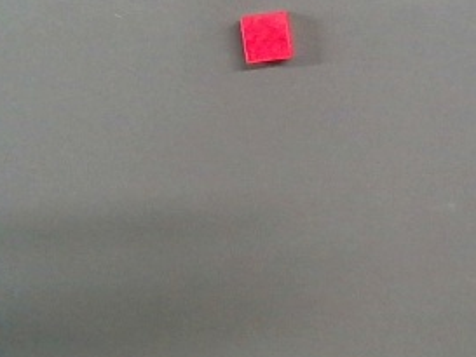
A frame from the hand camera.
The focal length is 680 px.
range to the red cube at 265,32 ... 53.4 centimetres
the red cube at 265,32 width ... 3.9 centimetres
